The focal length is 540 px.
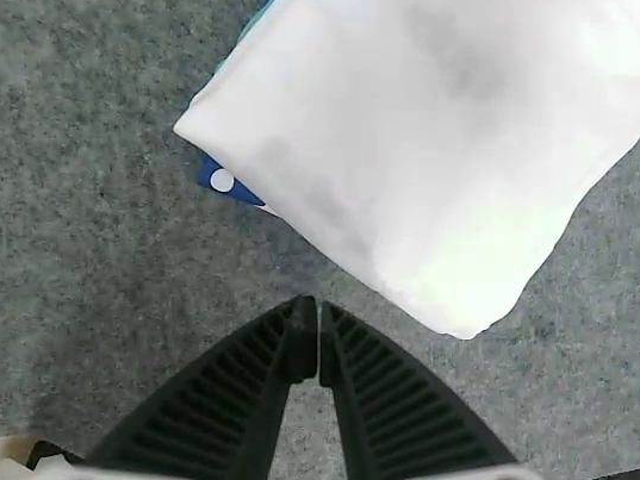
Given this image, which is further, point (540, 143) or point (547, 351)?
point (547, 351)

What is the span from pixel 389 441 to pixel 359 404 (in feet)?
0.036

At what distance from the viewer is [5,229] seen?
9.09 inches

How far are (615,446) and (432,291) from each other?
0.661 feet

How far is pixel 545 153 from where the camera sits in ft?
0.670

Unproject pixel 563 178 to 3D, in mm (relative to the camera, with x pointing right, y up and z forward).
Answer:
(94, 24, 206)

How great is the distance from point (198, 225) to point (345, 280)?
75mm

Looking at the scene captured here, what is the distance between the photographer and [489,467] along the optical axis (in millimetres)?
81

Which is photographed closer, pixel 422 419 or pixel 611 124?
pixel 422 419

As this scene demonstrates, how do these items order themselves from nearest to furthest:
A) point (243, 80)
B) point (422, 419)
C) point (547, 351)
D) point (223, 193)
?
point (422, 419), point (243, 80), point (223, 193), point (547, 351)

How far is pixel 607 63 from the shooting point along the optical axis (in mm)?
198

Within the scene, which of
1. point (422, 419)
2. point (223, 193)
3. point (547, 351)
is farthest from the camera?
point (547, 351)

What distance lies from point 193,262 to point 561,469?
245 millimetres

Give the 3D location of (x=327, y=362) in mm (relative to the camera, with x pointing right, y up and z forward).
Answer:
(2, -27, 122)

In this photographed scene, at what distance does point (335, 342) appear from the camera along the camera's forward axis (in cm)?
11.6

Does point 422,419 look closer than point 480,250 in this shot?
Yes

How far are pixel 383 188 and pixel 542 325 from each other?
15.2cm

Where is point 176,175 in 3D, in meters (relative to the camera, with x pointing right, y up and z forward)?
(-0.063, 0.029, 0.241)

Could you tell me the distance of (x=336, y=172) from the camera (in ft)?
0.657

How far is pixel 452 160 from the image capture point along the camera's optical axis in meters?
0.206

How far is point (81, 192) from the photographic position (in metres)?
0.234

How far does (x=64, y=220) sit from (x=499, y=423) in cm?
24.7

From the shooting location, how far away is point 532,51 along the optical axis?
20.0 cm
